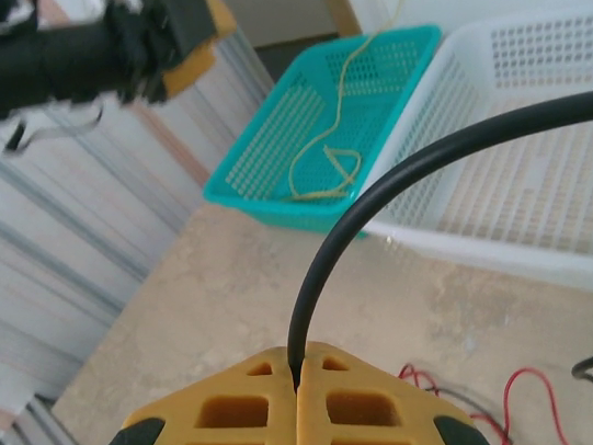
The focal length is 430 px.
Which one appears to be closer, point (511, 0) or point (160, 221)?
point (511, 0)

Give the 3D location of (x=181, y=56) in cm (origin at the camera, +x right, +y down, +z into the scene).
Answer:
(-8.7, -12.5, 32.1)

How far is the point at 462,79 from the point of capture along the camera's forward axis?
570 millimetres

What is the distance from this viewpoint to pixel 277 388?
0.243 ft

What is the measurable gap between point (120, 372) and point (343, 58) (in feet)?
1.994

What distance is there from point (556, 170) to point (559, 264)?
0.210 m

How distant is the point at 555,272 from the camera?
383mm

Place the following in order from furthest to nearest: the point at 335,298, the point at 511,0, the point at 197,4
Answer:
the point at 511,0, the point at 335,298, the point at 197,4

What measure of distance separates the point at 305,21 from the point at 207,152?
219.5 cm

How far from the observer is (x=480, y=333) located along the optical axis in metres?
0.421

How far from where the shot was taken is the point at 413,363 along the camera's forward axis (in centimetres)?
43.5

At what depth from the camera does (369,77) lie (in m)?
0.721

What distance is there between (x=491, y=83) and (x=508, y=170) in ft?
0.496

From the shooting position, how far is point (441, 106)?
54.4 cm

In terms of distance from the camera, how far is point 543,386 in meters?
0.369

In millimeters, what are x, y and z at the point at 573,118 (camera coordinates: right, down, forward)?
(40, -15, 61)

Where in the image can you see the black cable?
(441, 148)

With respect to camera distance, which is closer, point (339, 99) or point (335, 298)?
point (335, 298)
